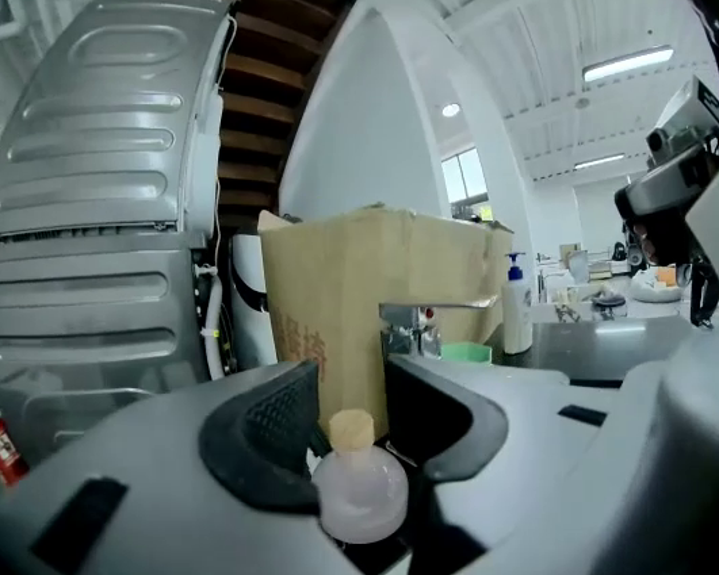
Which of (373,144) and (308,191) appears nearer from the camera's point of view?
(373,144)

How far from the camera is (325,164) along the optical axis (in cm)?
123.0

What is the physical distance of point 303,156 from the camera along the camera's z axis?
4.730 feet

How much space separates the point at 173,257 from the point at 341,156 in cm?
115.4

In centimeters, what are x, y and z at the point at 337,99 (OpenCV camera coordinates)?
(-12.8, -126.2, 103.4)

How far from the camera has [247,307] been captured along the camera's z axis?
0.905 meters

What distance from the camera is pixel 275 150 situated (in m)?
1.319

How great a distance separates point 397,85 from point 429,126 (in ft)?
0.956

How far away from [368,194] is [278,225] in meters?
0.588

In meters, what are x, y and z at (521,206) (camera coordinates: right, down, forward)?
(1.094, -0.507, 1.106)

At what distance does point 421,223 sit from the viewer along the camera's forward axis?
244mm

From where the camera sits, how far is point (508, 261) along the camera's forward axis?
459mm

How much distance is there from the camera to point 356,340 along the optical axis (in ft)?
0.918

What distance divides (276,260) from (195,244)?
0.592 feet

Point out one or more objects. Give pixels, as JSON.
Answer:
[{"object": "small round clear bottle", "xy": [359, 494]}]

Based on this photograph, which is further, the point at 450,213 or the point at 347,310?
the point at 450,213

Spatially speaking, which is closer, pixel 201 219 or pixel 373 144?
pixel 201 219

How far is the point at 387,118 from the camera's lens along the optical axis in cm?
80.3
